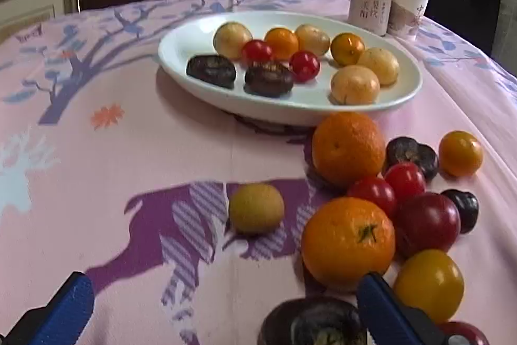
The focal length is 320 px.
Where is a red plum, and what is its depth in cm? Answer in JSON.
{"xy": [429, 221], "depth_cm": 13.8}
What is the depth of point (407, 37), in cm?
41.7
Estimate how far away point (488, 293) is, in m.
0.134
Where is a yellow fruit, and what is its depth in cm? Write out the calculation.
Pixel: (255, 208)
Endpoints: (228, 209), (285, 209)
Apparent size = 285 - 228 = 57 px
True size ≈ 2.9 cm
Depth = focal length * true size / apparent size = 320 * 2.9 / 57 = 16.3 cm
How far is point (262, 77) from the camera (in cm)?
24.9
